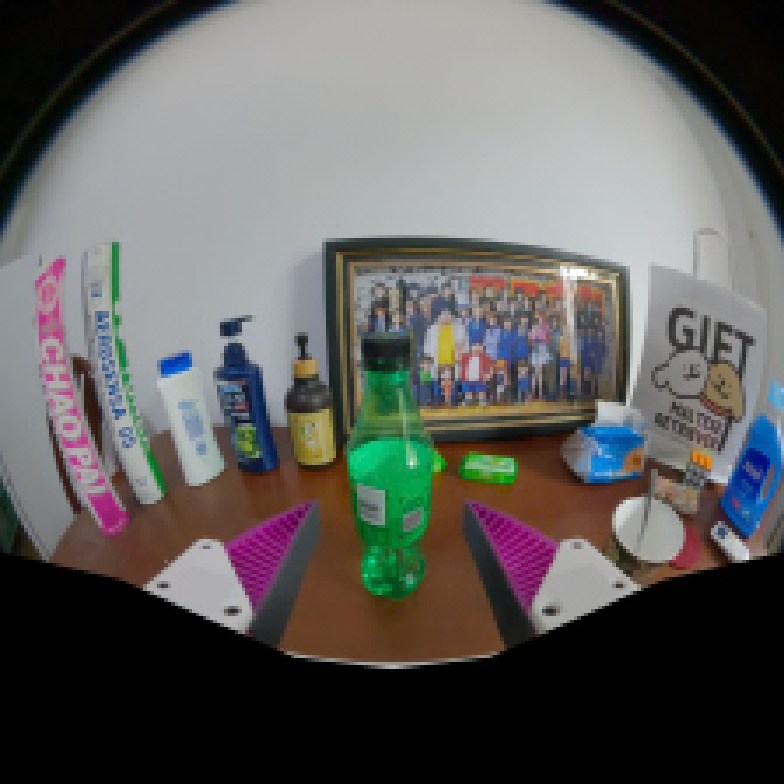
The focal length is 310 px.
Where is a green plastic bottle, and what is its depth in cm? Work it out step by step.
Position in the image: (386, 449)
Opposite edges: (348, 465), (432, 465)
Apparent span = 432 − 348 = 84 px
Real span ≈ 5.6 cm
Distance = focal length × real span / apparent span = 310 × 5.6 / 84 = 20.7 cm
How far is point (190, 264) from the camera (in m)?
0.492
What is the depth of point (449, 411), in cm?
52.7
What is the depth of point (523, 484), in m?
0.413
